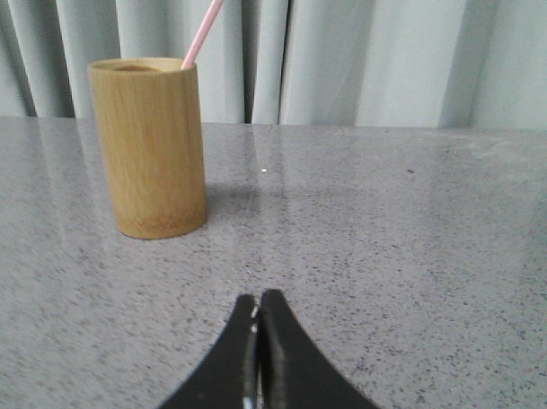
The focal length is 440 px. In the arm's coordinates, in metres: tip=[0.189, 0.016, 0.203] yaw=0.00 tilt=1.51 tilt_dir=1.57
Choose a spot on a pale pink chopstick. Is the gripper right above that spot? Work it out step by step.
Pale pink chopstick: at (200, 38)
Going straight down, the gripper lands: below the image
Offset right in the image ≈ -0.041 m
Offset up in the image ≈ 0.252 m
Image right, in the arm's axes = (cos(yaw), sin(yaw)) = (cos(0.00), sin(0.00)) = (1.000, 0.000)
Image up, in the arm's axes = (-sin(yaw), cos(yaw)) = (0.000, 1.000)
Move = offset right · image right + offset up · image up = -0.041 · (1.000, 0.000) + 0.252 · (0.000, 1.000) = (-0.041, 0.252) m
New position = tip + move = (0.189, 0.016) + (-0.041, 0.252) = (0.148, 0.268) m
Distance to move = √((-0.041)² + 0.252²) = 0.255 m
Lined up (within 0.02 m)? 0.255 ≥ 0.02, so no
